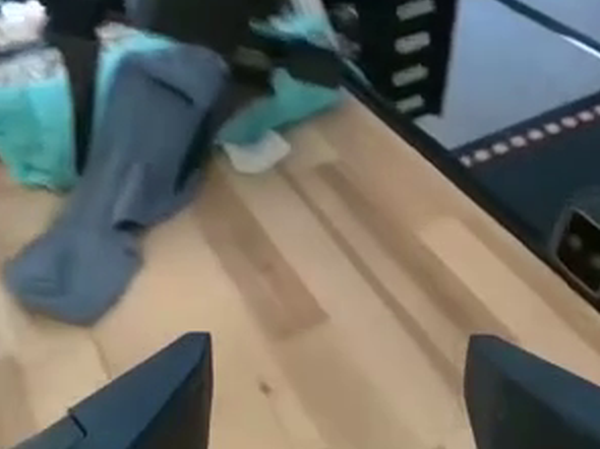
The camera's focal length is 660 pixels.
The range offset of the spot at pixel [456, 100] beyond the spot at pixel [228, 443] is 68 inches.
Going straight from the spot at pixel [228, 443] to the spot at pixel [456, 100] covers 74 inches.
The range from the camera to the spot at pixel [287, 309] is 16 inches.
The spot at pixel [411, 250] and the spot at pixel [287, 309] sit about 4 inches from each other.
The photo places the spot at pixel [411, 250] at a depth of 17 inches.
